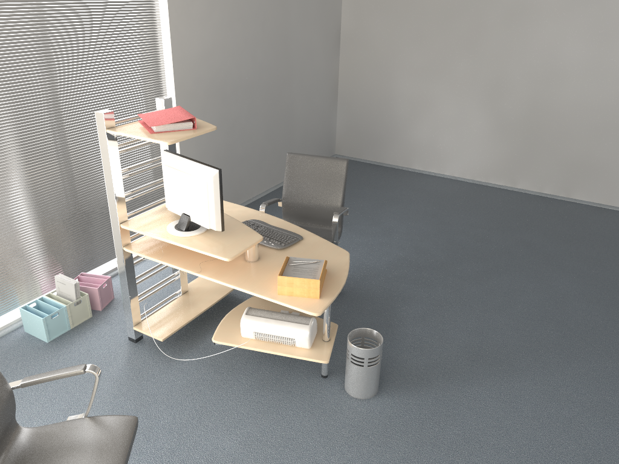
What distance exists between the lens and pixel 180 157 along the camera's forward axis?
313 cm

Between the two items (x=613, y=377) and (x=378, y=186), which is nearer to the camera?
(x=613, y=377)

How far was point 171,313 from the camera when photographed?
3728 mm

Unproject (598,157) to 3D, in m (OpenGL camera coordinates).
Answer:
(3.20, 0.82, -5.94)

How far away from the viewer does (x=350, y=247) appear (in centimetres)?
502

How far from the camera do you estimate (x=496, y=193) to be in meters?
6.40

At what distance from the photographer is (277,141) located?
6.19 meters

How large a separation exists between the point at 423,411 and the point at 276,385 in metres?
0.89

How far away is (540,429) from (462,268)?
1.86 m

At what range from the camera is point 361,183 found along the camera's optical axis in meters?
6.60

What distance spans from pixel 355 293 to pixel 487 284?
3.71ft

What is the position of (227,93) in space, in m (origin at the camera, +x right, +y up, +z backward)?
(-0.80, 1.35, -5.21)

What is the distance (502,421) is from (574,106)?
13.6 ft

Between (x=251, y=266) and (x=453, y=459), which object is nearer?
(x=453, y=459)

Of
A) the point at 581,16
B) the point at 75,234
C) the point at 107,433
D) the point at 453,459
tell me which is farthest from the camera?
the point at 581,16

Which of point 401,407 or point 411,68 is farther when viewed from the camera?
point 411,68

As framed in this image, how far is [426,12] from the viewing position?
630cm

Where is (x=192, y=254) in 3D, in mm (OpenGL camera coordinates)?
(-712, -134, -3263)

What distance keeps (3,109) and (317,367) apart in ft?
8.51

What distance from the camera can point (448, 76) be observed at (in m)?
6.44

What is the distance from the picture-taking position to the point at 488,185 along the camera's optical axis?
6641 millimetres

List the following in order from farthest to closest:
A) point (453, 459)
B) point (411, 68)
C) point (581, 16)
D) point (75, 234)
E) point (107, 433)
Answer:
point (411, 68) → point (581, 16) → point (75, 234) → point (453, 459) → point (107, 433)

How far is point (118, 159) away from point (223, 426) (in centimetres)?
165
